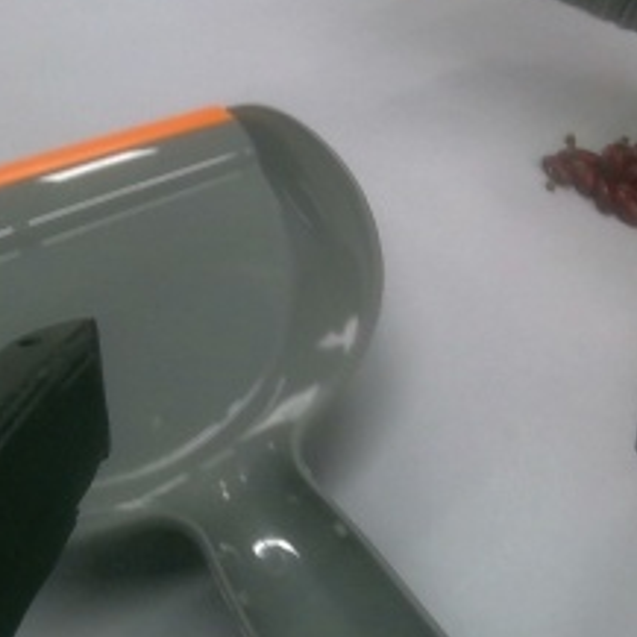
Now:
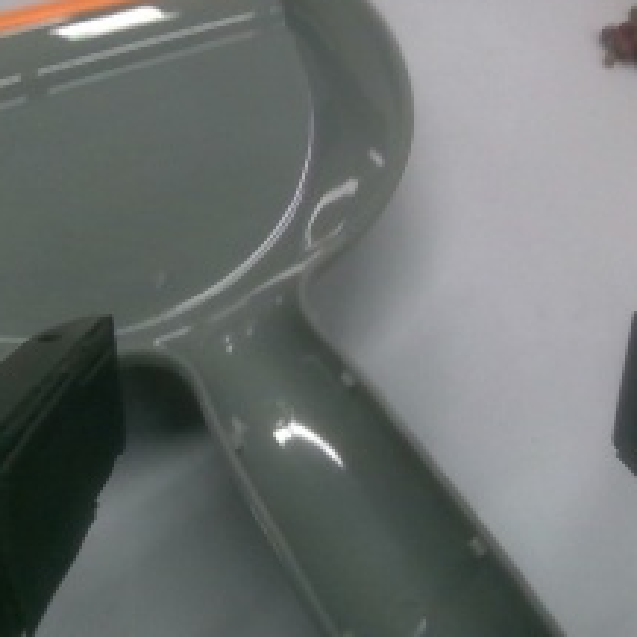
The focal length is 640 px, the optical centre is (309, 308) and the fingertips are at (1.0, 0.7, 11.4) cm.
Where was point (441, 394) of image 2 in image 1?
[424, 523]
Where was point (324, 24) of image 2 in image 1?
[292, 165]
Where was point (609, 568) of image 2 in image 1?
out of view
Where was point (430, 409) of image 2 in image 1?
[412, 540]
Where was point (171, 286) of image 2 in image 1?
[167, 429]
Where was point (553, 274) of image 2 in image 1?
[519, 392]
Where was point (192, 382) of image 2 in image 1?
[191, 529]
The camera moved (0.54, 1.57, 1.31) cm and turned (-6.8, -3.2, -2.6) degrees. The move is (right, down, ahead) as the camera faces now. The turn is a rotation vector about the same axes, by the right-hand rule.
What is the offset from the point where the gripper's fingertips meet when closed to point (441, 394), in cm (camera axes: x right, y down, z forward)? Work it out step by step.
Match in image 1: (424, 523)
Lens distortion: small
Corrected for the turn = (424, 523) rotated by (6.8, 3.2, 2.6) degrees = (449, 449)
Parallax in y = 449 − 394 = 55 px
Pixels from centre = 449 − 308 = 141 px
Depth = (focal length × move down − pixels from centre × move ahead) ÷ parallax = (640 × 1.57 − 141 × 1.31) ÷ 55 = (1004.8 − 184.71) ÷ 55 = 820.09 ÷ 55 = 14.9 cm
Right of the camera = (x − centre x) × depth ÷ focal length = (441 − 309) × 14.9 ÷ 640 = 3.1 cm
Down from the camera = (y − centre y) × depth ÷ focal length = (394 − 308) × 14.9 ÷ 640 = 2.0 cm
From the fingertips = (right, down, depth) − fingertips = (3.1, 2.0, 14.9) − (1.0, 0.7, 11.4) = (2.1, 1.3, 3.5) cm
Between the fingers? no
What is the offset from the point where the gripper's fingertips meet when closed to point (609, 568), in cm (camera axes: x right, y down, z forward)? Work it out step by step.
Match in image 1: out of view, so can't triangulate
Depth by eye ≈ 13.5 cm
Right of the camera = (x − centre x) × depth ÷ focal length = (609 − 309) × 13.5 ÷ 640 = 6.3 cm
Down from the camera = (y − centre y) × depth ÷ focal length = (568 − 308) × 13.5 ÷ 640 = 5.5 cm
From the fingertips = (right, down, depth) − fingertips = (6.3, 5.5, 13.5) − (1.0, 0.7, 11.4) = (5.3, 4.8, 2.1) cm
Between the fingers? no
